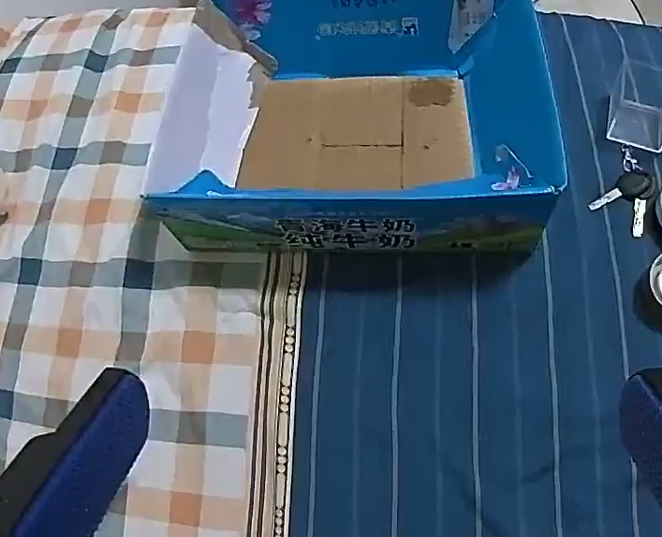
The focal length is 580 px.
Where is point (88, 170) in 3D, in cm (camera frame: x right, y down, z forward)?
(-27.5, -10.4, 60.2)

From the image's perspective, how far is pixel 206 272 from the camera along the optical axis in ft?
1.76

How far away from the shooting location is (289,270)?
1.733 ft

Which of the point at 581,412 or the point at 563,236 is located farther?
the point at 563,236

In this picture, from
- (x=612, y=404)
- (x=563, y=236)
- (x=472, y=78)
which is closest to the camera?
(x=612, y=404)

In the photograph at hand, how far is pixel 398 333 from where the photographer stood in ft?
1.61

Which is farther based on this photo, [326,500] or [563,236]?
[563,236]

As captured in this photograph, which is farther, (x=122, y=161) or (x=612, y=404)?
(x=122, y=161)

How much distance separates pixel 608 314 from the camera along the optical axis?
18.42 inches

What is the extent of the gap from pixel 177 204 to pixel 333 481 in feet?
0.85

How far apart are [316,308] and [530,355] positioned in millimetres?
190

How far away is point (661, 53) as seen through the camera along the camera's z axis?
0.57m

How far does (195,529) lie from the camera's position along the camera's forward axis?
0.45m

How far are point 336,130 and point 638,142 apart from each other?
1.048 ft

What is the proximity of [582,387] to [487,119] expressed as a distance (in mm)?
268

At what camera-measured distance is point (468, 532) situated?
41.7 centimetres

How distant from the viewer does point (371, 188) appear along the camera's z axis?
1.797 ft

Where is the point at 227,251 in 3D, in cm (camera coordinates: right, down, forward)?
(-9.9, -1.5, 54.2)

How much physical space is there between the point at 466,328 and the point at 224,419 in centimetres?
22.3

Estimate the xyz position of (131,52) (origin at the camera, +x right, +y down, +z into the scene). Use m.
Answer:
(-0.260, -0.267, 0.666)

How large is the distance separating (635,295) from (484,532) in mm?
249

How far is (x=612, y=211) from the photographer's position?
0.50 metres

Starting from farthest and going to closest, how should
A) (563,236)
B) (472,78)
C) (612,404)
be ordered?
(472,78), (563,236), (612,404)
